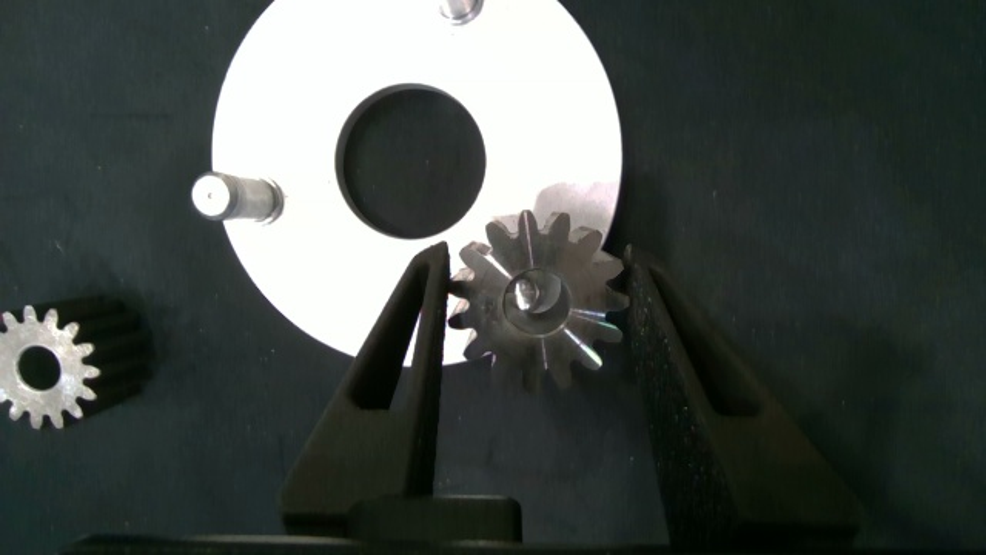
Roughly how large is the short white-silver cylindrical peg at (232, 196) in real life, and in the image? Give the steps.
Physical size ≈ 2.9 cm
Edges: (191, 195), (282, 198)
Apparent size = √((282 - 191)² + (198 - 195)²) = 91 px
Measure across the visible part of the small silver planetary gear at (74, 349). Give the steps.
Physical size ≈ 3.9 cm
Edges: (74, 299), (74, 417)
Apparent size = 417 - 299 = 118 px
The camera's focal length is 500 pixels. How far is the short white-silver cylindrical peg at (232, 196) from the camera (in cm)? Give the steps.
Distance from the camera = focal length · physical size / apparent size = 500 · 2.9 / 91 = 15.9 cm
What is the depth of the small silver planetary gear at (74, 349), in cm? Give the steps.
Distance from the camera = focal length · physical size / apparent size = 500 · 3.9 / 118 = 16.5 cm
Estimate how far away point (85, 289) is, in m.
0.183
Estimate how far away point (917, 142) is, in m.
0.160
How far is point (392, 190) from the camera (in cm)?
17.1
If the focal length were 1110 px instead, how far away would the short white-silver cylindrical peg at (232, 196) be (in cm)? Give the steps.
Distance from the camera = focal length · physical size / apparent size = 1110 · 2.9 / 91 = 35.4 cm
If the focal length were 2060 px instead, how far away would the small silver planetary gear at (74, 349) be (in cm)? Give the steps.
Distance from the camera = focal length · physical size / apparent size = 2060 · 3.9 / 118 = 68.1 cm
